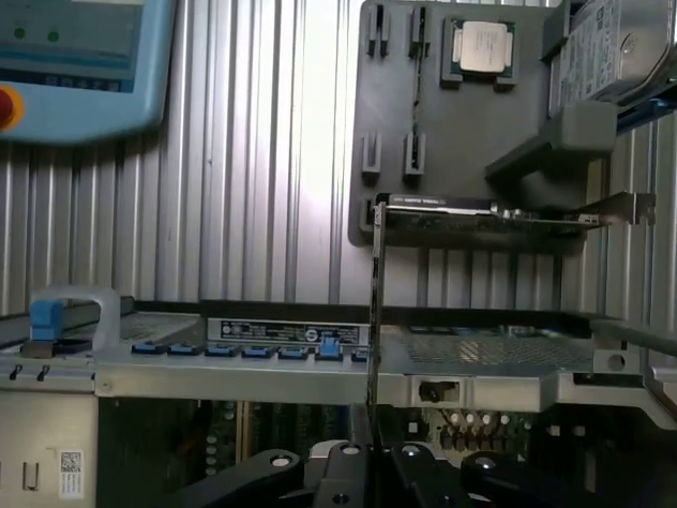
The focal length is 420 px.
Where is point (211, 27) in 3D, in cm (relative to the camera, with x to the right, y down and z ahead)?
(-11.6, -20.7, 38.4)

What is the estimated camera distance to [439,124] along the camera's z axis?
37.1cm

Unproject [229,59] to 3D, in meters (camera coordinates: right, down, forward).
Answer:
(-0.099, -0.177, 0.383)

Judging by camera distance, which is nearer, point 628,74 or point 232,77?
point 628,74

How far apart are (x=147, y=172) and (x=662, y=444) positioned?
1.465 ft

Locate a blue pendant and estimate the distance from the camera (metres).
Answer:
(80,59), 0.350 metres

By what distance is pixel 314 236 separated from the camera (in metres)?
0.381

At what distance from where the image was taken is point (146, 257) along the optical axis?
1.249 feet

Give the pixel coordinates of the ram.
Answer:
(376, 317)

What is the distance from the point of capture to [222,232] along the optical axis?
381mm

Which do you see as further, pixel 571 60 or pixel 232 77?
pixel 232 77

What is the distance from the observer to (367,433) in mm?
123

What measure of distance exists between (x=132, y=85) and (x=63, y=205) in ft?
0.426

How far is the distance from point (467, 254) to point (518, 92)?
149mm

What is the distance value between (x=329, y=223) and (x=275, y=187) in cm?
5.8

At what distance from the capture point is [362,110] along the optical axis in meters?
0.372

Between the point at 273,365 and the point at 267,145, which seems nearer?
the point at 273,365

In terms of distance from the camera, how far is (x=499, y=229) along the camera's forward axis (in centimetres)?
33.3

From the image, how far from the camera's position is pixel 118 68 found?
0.349 meters
